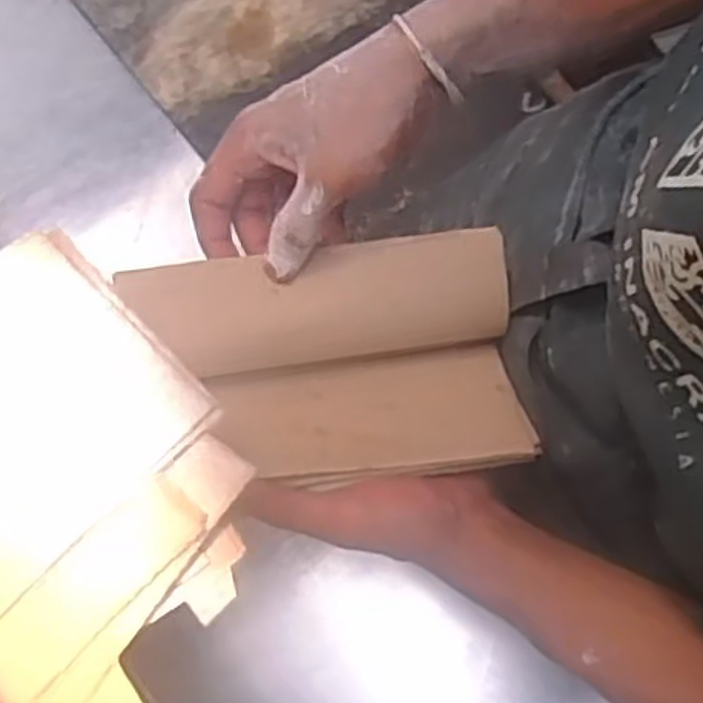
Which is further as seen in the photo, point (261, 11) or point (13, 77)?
point (261, 11)

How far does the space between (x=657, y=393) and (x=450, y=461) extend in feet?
0.423

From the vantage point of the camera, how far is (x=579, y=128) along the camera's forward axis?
0.466m

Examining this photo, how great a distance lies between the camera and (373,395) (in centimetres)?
45.9

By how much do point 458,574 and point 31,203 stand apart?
372 millimetres

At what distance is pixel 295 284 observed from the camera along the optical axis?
0.443m

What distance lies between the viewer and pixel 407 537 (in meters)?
0.422

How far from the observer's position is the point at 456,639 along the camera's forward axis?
0.548 metres

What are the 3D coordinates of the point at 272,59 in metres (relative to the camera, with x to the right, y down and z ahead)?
(-0.120, -0.441, 1.388)

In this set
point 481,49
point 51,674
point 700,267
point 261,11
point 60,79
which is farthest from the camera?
point 261,11

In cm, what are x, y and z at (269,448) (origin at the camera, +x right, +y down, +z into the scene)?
(-3.9, 4.6, 43.1)

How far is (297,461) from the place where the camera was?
427 millimetres

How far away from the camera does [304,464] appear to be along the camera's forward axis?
427 mm

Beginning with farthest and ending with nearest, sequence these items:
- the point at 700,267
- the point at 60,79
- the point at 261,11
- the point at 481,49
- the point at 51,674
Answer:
the point at 261,11, the point at 60,79, the point at 481,49, the point at 51,674, the point at 700,267

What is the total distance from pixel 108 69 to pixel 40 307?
0.359m

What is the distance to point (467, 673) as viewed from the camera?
544 mm

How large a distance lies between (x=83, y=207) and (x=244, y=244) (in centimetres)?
19.3

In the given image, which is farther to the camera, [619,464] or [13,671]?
[619,464]

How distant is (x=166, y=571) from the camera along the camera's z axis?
11.25 inches

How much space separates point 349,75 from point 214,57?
1058 millimetres

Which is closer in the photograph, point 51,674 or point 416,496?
point 51,674

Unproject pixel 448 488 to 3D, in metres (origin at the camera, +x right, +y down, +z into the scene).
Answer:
(0.046, 0.065, 0.434)

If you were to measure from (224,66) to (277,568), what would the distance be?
3.333ft
